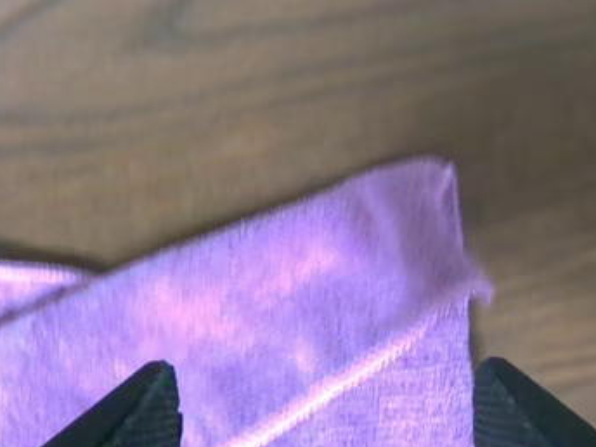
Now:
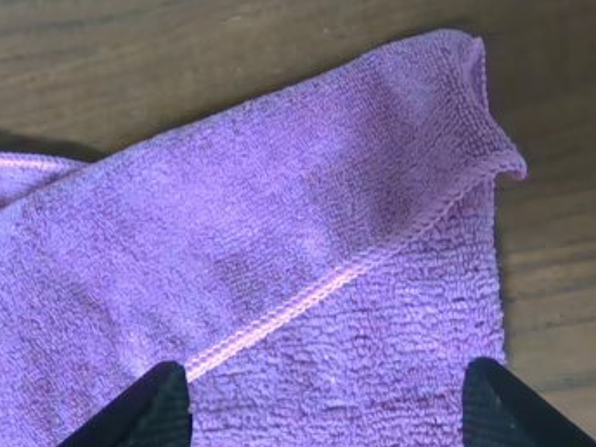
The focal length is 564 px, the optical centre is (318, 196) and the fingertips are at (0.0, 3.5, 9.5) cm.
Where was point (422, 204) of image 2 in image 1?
[402, 321]
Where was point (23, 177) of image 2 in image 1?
[32, 291]
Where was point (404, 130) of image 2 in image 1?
[384, 255]
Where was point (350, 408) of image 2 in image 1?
out of view
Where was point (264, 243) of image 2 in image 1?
[257, 358]
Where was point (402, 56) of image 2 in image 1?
[381, 186]
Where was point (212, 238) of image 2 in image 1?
[209, 352]
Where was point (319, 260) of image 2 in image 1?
[308, 376]
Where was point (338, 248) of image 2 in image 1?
[325, 365]
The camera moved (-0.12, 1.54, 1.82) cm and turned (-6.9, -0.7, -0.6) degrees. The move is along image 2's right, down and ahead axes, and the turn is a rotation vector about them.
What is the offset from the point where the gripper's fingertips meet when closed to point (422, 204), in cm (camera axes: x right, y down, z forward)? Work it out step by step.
Same point in image 1: (402, 321)
Lens distortion: small
With the camera's turn undone = (402, 321) rotated by (6.9, 0.7, 0.6) degrees = (406, 252)
Shift in y = 252 - 204 = 48 px
Pixels from centre = 252 - 196 = 56 px
Depth = (focal length · move down - pixels from centre · move ahead) / shift = (564 · 1.54 - 56 · 1.82) / 48 = (868.56 - 101.92) / 48 = 766.64 / 48 = 16.0 cm
Right of the camera = (x - centre x) · depth / focal length = (422 - 318) · 16.0 / 564 = 3.0 cm
Down from the camera = (y - centre y) · depth / focal length = (204 - 196) · 16.0 / 564 = 0.2 cm
Offset = (right, down, depth) - fingertips = (3.0, 0.2, 16.0) - (0.0, 3.5, 9.5) = (3.0, -3.3, 6.5) cm
Between the fingers? no
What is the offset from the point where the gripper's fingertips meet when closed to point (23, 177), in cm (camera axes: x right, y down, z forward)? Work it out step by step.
Same point in image 1: (32, 291)
Lens distortion: small
With the camera's turn undone = (32, 291) rotated by (6.9, 0.7, 0.6) degrees = (44, 219)
Shift in y = 219 - 177 = 42 px
Pixels from centre = 219 - 196 = 23 px
Depth = (focal length · move down - pixels from centre · move ahead) / shift = (564 · 1.54 - 23 · 1.82) / 42 = (868.56 - 41.86) / 42 = 826.7 / 42 = 19.7 cm
Right of the camera = (x - centre x) · depth / focal length = (23 - 318) · 19.7 / 564 = -10.3 cm
Down from the camera = (y - centre y) · depth / focal length = (177 - 196) · 19.7 / 564 = -0.7 cm
Offset = (right, down, depth) - fingertips = (-10.3, -0.7, 19.7) - (0.0, 3.5, 9.5) = (-10.3, -4.2, 10.2) cm
Between the fingers? no
